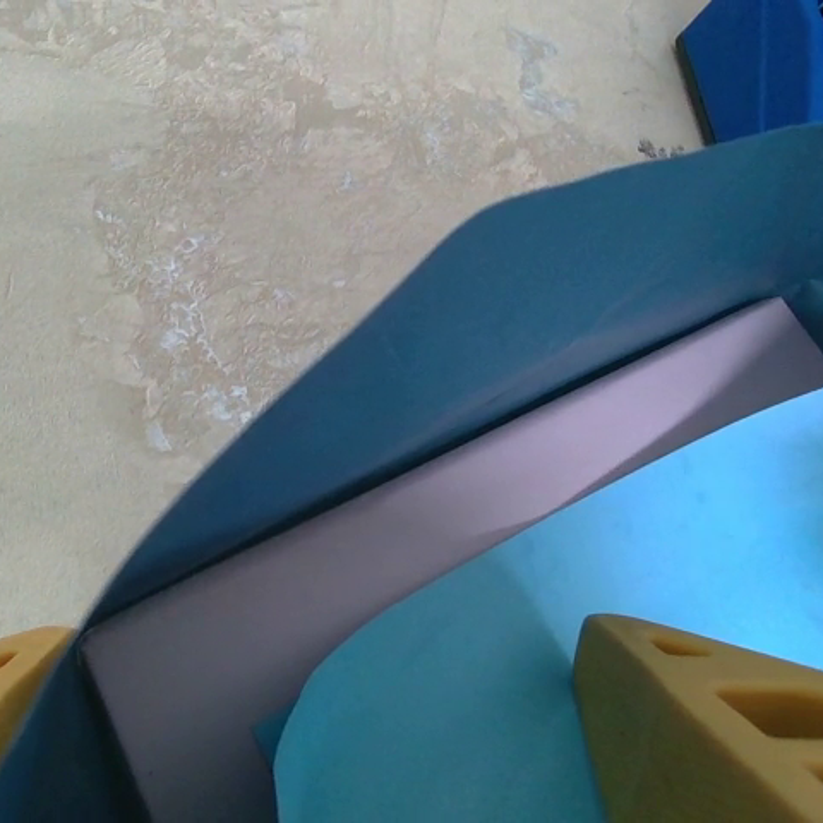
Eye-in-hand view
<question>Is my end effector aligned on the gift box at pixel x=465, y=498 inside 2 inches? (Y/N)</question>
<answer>Y</answer>
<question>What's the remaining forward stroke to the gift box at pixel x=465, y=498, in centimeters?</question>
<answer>1.7 centimeters</answer>
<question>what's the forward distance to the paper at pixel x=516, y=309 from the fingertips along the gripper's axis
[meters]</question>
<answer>0.009 meters</answer>
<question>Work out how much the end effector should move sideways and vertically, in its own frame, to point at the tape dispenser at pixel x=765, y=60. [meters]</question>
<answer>0.226 meters right; 0.083 meters up</answer>
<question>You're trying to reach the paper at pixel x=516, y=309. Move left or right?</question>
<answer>right</answer>
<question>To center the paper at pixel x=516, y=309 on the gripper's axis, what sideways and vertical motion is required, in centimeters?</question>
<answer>2.3 centimeters right; 4.7 centimeters up</answer>
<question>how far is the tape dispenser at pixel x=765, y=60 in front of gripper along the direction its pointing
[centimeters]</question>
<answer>31.6 centimeters</answer>
